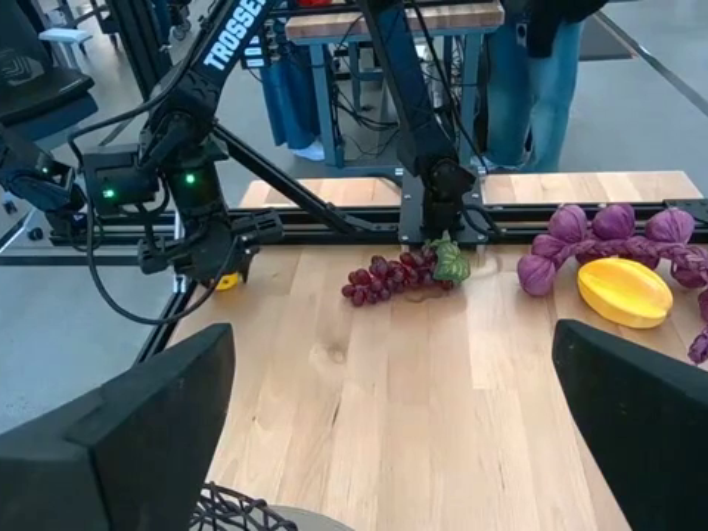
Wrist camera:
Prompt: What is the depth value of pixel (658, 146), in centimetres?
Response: 244.6

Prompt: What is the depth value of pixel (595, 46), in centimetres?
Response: 358.7

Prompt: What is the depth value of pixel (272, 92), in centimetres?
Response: 231.6

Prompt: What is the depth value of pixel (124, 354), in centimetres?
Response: 168.3

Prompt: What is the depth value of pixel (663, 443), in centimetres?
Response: 7.4

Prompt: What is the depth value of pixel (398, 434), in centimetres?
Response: 48.2

